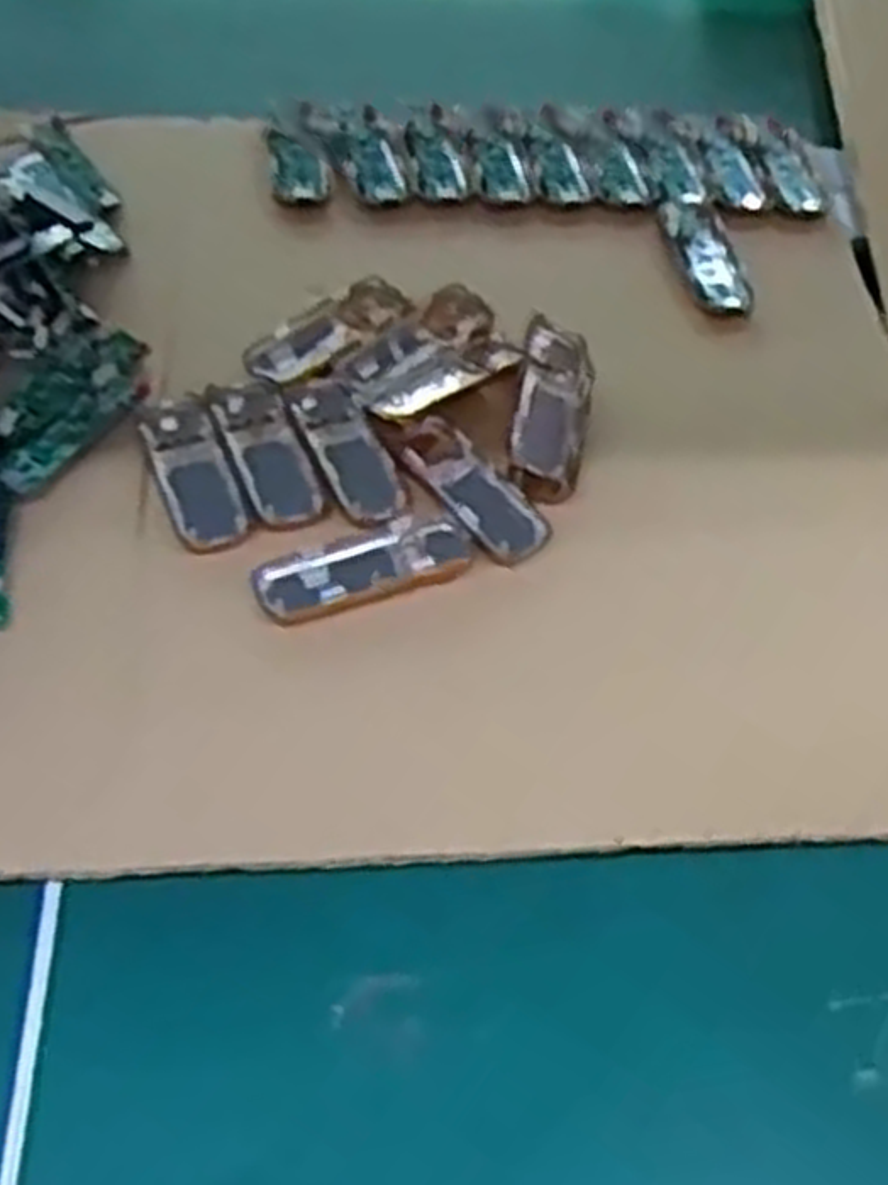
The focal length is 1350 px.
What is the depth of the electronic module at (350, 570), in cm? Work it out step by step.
Edges: (257, 601), (467, 537)
Physical span ≈ 8.5 cm
Span in the image = √((467 − 257)² + (601 − 537)²) = 220 px
Distance from the camera = focal length × physical span ÷ span in the image = 1350 × 8.5 ÷ 220 = 52.2 cm
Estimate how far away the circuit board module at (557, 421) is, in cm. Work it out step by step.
Edges: (563, 329), (539, 503)
Physical span ≈ 7.4 cm
Span in the image = √((563 − 539)² + (503 − 329)²) = 176 px
Distance from the camera = focal length × physical span ÷ span in the image = 1350 × 7.4 ÷ 176 = 56.8 cm
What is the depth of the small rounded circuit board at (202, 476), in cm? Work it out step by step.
Edges: (165, 401), (223, 551)
Physical span ≈ 6.6 cm
Span in the image = √((223 − 165)² + (551 − 401)²) = 161 px
Distance from the camera = focal length × physical span ÷ span in the image = 1350 × 6.6 ÷ 161 = 55.3 cm
